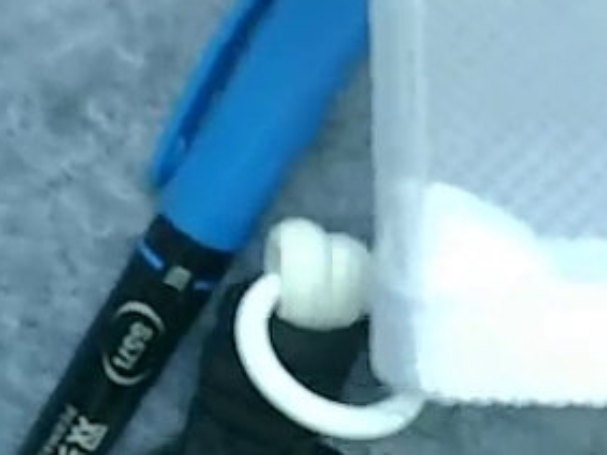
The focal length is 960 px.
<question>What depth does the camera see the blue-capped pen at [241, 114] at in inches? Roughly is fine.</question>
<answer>4 inches</answer>
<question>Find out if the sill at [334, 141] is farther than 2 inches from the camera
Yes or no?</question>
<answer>Not visible</answer>
